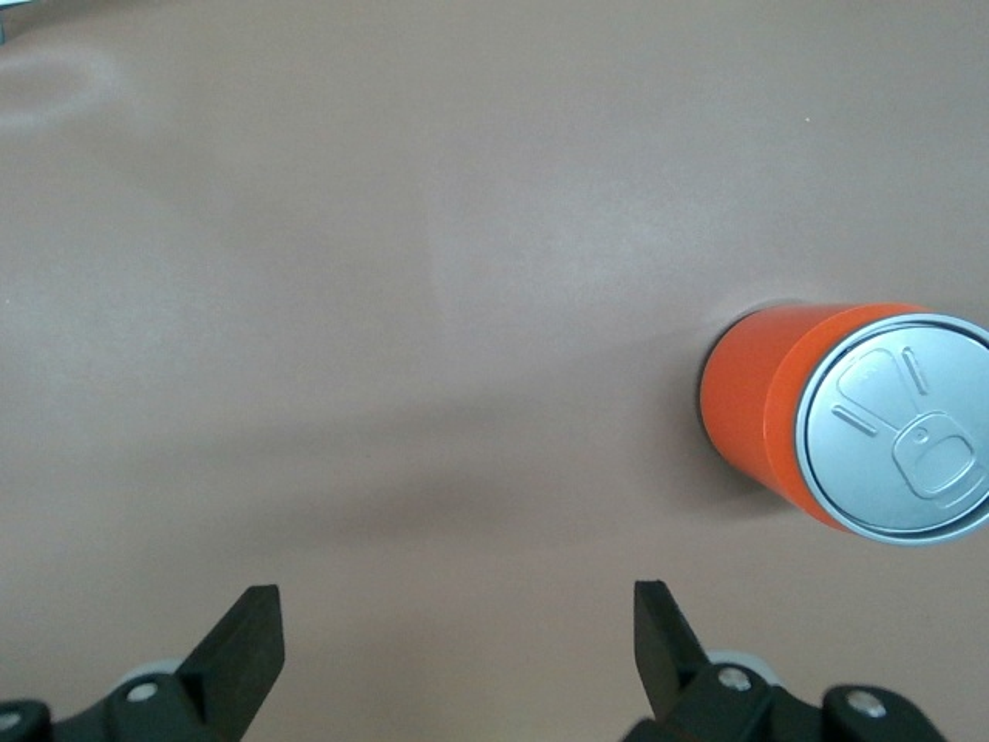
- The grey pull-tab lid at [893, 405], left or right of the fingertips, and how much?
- Right: 29.6 centimeters
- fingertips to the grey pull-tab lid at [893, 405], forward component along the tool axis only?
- 25.9 centimeters
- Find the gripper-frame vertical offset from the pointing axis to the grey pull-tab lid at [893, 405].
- Up: 0.6 centimeters
